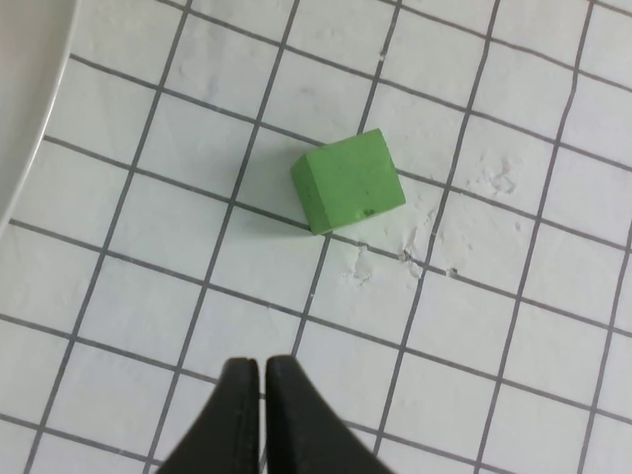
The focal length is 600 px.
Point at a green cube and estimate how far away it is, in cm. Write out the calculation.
Location: (346, 183)
Edge pixels: (300, 198), (393, 164)
Size in pixels = sqrt((393 - 300)^2 + (198 - 164)^2) = 99 px
Actual size: about 4.4 cm
Depth = focal length * actual size / size in pixels = 600 * 4.4 / 99 = 26.7 cm
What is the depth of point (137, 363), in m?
0.271
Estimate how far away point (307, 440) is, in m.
0.084
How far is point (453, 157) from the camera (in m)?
0.296
